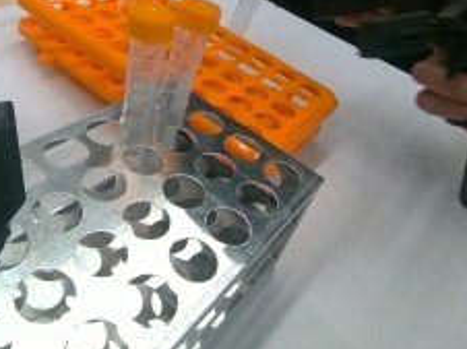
In the photo, does the orange rack at (x=251, y=83) lie right or left of the orange cap at (x=149, y=15)?
right
is a 0.9 cm opening between the fingers too small for the orange cap at (x=149, y=15)?
Yes
Thinking about the orange rack at (x=251, y=83), would the orange cap at (x=149, y=15) need to go farther away from the camera or closer to the camera to end up in the same spot?
farther
Relative to where the orange-capped tube at (x=199, y=11) is, is the orange rack at (x=251, y=83) farther from the lens or closer to it?
farther
Assuming the orange-capped tube at (x=199, y=11) stays put, should the orange rack at (x=251, y=83) be carried down or up in the picture to reach it?
up
If the orange cap at (x=149, y=15) is your reference, is the orange rack at (x=251, y=83) up or down in this image?
down
